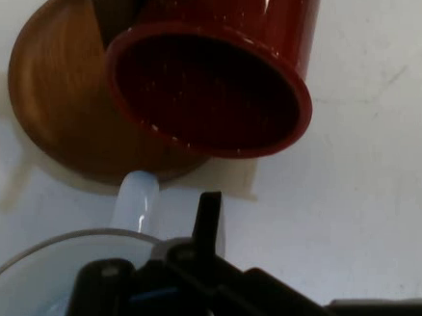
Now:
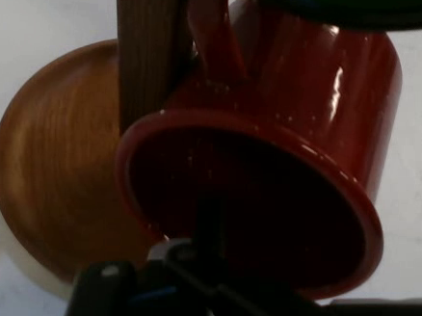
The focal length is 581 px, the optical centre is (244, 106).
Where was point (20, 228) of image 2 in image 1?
[44, 144]
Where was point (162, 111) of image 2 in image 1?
[130, 28]
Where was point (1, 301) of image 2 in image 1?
[41, 201]
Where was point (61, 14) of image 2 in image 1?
out of view
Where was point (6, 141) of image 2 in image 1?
[16, 79]
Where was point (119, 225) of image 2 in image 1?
[121, 129]
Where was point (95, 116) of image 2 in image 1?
[84, 47]
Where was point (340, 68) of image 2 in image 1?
out of view
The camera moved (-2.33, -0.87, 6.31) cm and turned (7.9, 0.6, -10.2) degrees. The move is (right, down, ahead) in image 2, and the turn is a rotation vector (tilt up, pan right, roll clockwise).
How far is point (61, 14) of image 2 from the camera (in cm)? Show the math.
Match in image 1: out of view, so can't triangulate
Depth ≈ 36.3 cm
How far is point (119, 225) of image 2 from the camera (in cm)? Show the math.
Match in image 1: (121, 129)
Lens distortion: small
Without the rotation = (121, 129) rotated by (-7.9, -0.6, 10.2) degrees = (104, 187)
Parallax in y = 187 - 225 = -38 px
Pixels from centre = 187 - 106 = 81 px
Depth = (focal length * move down - pixels from centre * move ahead) / parallax = (581 * (-0.87) - 81 * 6.31) / (-38) = (-505.47 - 511.11) / (-38) = -1016.58 / (-38) = 26.8 cm
